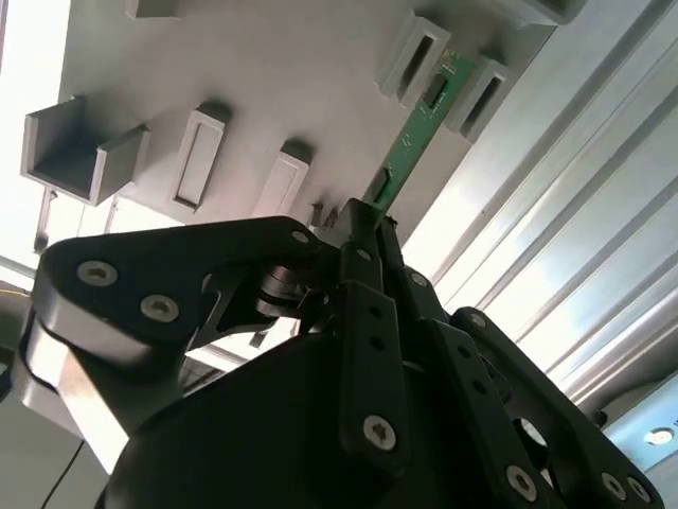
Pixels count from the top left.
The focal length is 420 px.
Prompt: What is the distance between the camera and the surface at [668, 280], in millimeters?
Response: 267 mm

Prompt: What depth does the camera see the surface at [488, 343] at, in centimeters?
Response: 11.6 cm

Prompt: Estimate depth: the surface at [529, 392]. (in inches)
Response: 4.1 in

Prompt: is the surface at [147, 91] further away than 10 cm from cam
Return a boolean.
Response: true

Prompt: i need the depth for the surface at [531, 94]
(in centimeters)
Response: 21.4 cm

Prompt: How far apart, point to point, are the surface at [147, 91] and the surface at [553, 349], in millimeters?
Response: 311 mm

